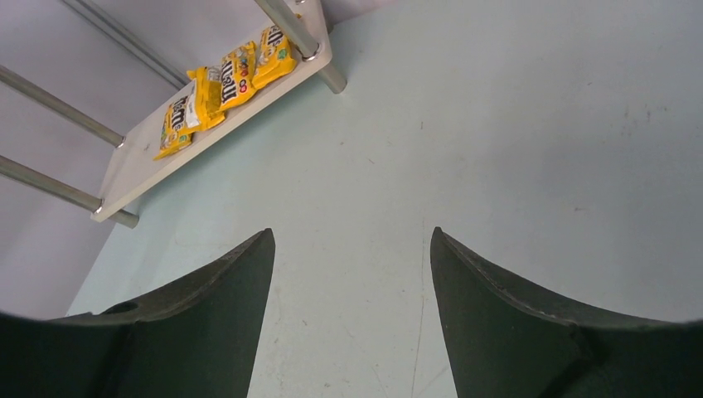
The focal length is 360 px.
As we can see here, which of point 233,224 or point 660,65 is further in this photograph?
point 233,224

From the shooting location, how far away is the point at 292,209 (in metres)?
0.434

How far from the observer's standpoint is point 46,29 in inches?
26.41

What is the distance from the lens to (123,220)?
0.636m

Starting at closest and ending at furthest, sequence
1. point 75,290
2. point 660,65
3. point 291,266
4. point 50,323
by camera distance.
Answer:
point 50,323
point 660,65
point 291,266
point 75,290

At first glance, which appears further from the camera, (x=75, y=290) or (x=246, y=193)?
(x=75, y=290)

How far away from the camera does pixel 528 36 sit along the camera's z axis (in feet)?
1.182

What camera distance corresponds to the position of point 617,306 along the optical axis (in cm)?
22.3

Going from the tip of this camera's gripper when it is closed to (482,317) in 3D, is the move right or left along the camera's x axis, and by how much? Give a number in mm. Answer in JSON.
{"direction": "right", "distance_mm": 34}

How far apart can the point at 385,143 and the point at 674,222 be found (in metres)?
0.256

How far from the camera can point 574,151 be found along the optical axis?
282 mm

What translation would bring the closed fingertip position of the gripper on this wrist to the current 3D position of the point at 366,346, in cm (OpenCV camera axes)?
(1.1, 10.8, 15.3)

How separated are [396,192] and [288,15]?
241 millimetres

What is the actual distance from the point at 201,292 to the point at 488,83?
35.4 cm

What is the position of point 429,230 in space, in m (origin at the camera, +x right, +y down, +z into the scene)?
(0.067, 0.028, 0.320)

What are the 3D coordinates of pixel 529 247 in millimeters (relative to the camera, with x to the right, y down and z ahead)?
(131, 36, 268)

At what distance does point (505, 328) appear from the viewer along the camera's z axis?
77 mm

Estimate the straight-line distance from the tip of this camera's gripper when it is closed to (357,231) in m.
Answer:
0.215

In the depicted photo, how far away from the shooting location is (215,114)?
493 millimetres

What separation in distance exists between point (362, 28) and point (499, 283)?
1.737ft

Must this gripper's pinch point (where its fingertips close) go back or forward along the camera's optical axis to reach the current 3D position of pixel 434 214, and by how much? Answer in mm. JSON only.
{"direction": "forward", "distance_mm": 176}

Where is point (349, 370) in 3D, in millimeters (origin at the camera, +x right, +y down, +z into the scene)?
(-4, 144, 300)

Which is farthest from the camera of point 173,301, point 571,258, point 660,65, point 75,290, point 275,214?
point 75,290

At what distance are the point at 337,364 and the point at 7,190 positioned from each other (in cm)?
70.1

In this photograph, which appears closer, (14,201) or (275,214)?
(275,214)

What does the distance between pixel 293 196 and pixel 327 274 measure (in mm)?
123

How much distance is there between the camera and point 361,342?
305mm
